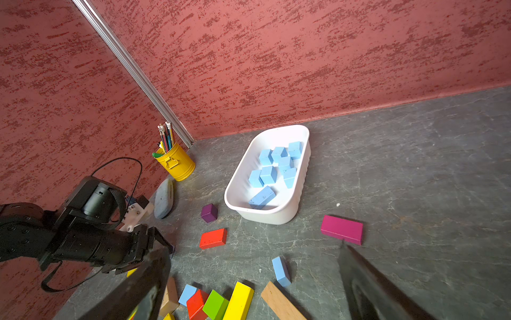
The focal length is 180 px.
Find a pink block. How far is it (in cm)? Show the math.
Pixel: (339, 228)
Edges: (340, 238), (346, 219)
Apparent span = sqrt((346 - 340)^2 + (238 - 219)^2) = 20 px
Physical span: about 3.1 cm
Distance = focal length * physical span / apparent span = 180 * 3.1 / 20 = 27.9 cm
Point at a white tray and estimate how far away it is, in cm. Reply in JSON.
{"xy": [277, 212], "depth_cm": 32.6}
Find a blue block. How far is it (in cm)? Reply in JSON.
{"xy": [279, 263], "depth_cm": 28.5}
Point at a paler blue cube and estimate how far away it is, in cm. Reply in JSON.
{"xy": [295, 146], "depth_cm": 46.4}
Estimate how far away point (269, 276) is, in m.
0.306
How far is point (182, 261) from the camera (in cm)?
40.9
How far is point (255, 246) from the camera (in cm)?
35.6
